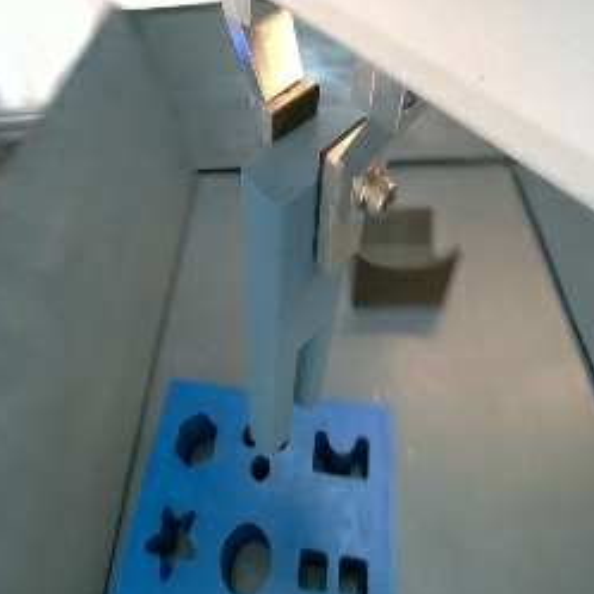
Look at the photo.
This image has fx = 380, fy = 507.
Prompt: Estimate the true distance between the board at column 287, row 509 and the spot at pixel column 461, row 239. Report lengths in centimetres. Number only.
Response: 38.4

Prompt: Please compare the spot at pixel column 256, row 234 and the board at column 287, row 509 and say which is nearer to the camera.
Response: spot at pixel column 256, row 234

Prompt: How distant is the spot at pixel column 36, row 347 from the spot at pixel column 213, row 41 (centimetres)? Number only.
Response: 45.9

Prompt: The spot at pixel column 151, row 430 is how far from the camera (centimetres)? Number only.
Response: 41.8

